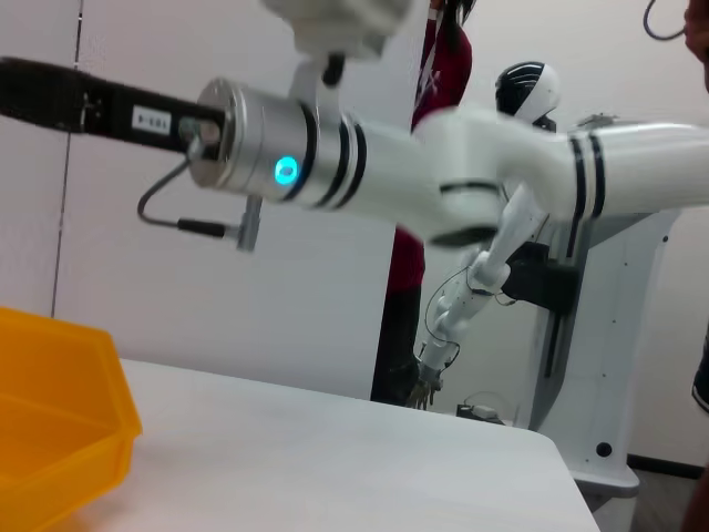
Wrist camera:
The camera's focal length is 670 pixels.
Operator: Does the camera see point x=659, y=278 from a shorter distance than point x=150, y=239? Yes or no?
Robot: no
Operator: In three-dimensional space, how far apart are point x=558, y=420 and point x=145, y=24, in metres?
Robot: 1.63
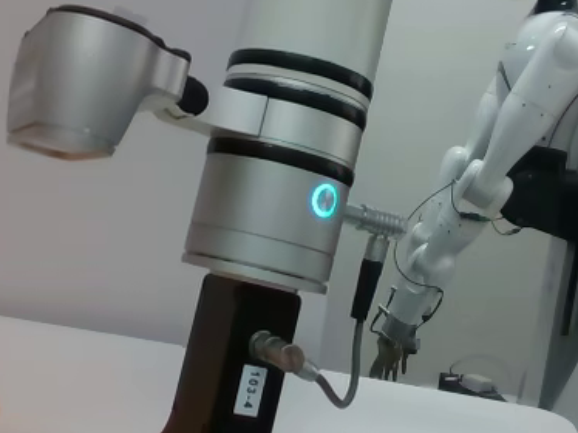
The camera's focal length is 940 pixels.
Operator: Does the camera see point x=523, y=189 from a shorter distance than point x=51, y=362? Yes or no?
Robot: no
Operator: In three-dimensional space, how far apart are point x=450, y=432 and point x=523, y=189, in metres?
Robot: 1.37
